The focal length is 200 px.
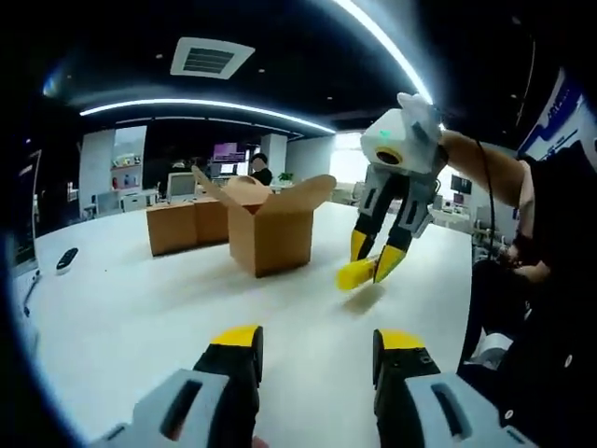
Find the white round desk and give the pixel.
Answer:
(140, 317)

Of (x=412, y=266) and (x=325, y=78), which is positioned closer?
(x=412, y=266)

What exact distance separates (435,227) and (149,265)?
934 mm

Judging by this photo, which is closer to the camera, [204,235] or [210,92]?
[204,235]

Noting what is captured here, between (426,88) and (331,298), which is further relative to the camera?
(426,88)

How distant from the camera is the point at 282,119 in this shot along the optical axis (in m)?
4.720

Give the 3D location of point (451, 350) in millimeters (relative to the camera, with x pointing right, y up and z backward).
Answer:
(128, -102, -128)

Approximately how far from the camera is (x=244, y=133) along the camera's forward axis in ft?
17.536

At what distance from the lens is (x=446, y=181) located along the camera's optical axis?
12.048 feet

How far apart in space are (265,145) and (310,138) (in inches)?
59.29

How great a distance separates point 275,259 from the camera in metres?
0.259

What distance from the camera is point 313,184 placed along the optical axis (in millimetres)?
212

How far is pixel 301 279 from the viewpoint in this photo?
257 millimetres

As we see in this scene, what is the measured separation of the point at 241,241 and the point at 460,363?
300 mm

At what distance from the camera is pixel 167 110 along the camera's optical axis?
2.831 metres

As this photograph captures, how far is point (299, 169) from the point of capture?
20.407ft

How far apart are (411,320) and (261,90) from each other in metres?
3.862

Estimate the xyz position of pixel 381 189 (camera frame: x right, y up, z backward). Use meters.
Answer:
(0.080, 0.060, -0.217)
